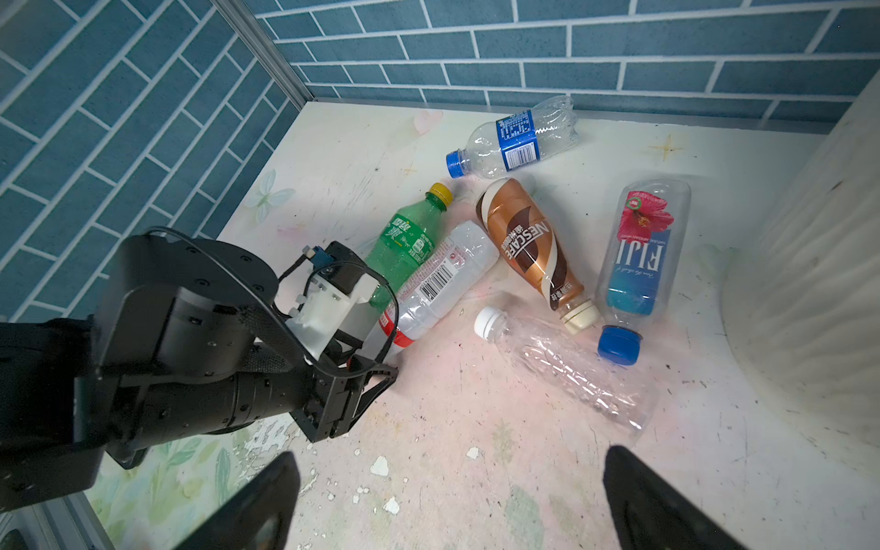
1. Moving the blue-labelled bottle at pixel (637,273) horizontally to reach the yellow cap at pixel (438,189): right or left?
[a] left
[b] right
[a] left
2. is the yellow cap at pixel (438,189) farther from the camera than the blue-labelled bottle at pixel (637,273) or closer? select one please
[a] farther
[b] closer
[a] farther
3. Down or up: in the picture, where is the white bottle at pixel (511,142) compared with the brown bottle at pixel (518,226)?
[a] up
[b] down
[a] up
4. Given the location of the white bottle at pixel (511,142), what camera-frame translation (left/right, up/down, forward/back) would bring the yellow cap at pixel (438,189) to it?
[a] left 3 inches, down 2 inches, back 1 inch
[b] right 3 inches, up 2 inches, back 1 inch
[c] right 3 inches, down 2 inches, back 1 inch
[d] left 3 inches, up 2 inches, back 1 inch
[b] right 3 inches, up 2 inches, back 1 inch
